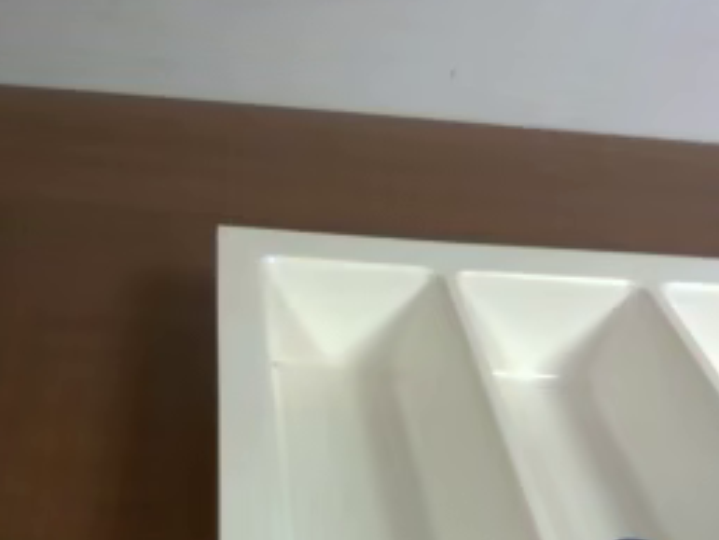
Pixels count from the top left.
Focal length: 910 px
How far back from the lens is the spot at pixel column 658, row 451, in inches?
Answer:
Estimated at 14.0 inches.
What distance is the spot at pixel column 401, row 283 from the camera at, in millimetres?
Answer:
The depth is 366 millimetres.
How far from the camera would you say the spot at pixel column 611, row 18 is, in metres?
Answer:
Somewhere near 0.615 metres.
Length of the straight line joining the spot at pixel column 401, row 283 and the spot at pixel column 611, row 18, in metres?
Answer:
roughly 0.328 metres
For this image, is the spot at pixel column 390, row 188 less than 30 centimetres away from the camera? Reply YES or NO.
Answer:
NO.
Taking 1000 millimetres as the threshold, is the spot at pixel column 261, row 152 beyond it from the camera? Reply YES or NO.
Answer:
NO.
